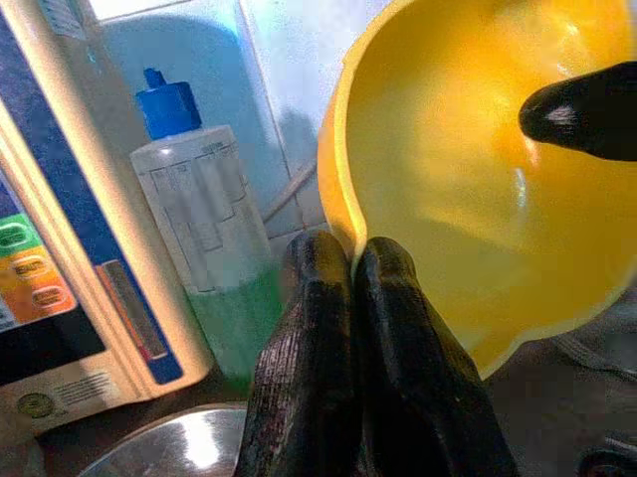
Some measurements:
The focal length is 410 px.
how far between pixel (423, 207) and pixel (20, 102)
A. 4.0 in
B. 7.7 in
B. 7.7 in

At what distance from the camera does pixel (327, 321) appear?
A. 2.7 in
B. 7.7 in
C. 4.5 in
A. 2.7 in

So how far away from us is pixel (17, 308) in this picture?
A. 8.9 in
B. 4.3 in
A. 8.9 in

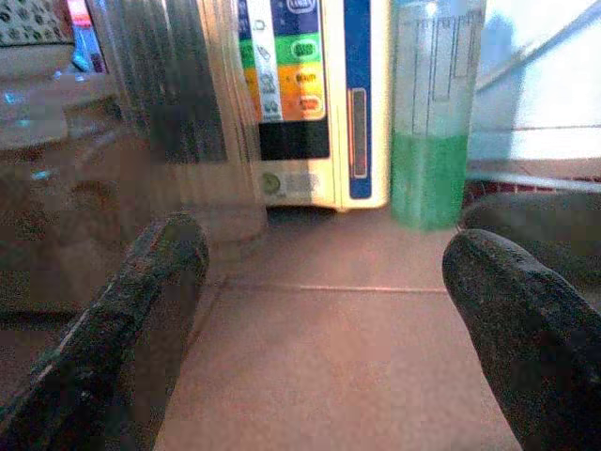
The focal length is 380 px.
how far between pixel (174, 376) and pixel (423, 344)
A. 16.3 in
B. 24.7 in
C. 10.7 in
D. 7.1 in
D. 7.1 in

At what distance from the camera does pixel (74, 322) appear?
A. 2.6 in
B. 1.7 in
A. 2.6 in

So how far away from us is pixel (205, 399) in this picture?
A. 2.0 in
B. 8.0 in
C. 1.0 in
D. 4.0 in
B. 8.0 in

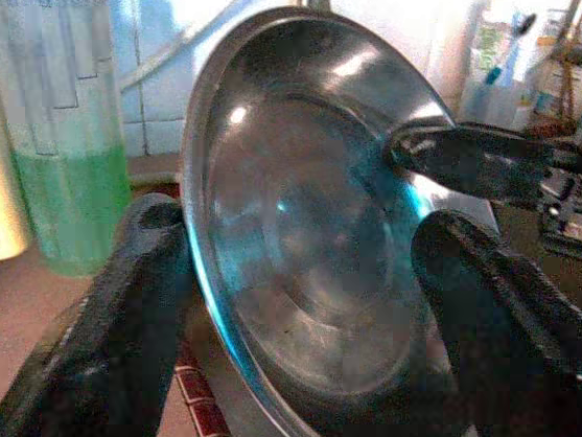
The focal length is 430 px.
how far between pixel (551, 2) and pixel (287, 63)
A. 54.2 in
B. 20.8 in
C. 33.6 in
B. 20.8 in

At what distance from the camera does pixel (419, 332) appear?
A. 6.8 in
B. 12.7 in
A. 6.8 in

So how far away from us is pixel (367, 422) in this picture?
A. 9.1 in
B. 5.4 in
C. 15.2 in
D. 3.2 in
B. 5.4 in

